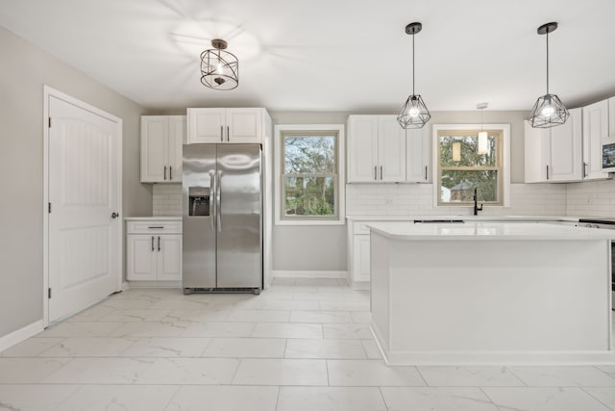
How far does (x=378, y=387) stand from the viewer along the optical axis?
1896 millimetres

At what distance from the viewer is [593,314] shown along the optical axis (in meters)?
2.12

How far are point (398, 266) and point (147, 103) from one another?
12.9 ft

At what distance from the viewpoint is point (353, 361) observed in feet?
7.24

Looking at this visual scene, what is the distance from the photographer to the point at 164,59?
301cm

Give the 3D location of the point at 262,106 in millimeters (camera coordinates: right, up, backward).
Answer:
(-609, 1349, -4410)

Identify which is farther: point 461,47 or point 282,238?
point 282,238

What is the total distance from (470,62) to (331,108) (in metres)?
1.89

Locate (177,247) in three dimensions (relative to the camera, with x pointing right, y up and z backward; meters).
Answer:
(-1.62, -0.53, -4.04)

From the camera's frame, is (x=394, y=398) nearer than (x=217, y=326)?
Yes

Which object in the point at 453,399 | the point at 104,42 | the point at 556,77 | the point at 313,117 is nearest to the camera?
the point at 453,399

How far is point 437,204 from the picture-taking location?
4652 millimetres

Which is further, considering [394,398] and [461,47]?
[461,47]

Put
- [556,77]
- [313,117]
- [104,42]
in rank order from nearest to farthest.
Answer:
1. [104,42]
2. [556,77]
3. [313,117]

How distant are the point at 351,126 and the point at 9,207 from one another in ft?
11.8

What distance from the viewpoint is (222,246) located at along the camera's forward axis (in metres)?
3.84

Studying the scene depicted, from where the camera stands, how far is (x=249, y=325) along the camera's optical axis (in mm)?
2859

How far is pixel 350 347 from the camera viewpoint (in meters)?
2.42

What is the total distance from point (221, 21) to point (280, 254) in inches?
122

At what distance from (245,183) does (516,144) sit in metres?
3.82

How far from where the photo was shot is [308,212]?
476 cm

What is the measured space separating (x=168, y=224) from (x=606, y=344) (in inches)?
166

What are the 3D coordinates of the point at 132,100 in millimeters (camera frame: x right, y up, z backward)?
(-2267, 1354, -4184)
